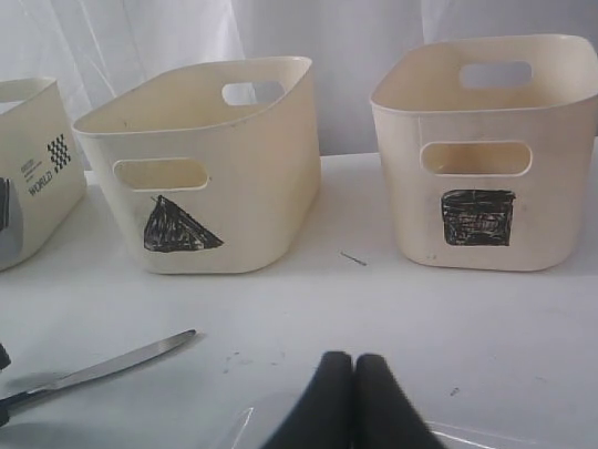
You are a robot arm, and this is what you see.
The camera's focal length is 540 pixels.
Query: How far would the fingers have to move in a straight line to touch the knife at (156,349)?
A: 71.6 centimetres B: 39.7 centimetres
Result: B
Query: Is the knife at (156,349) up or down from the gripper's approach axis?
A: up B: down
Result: B
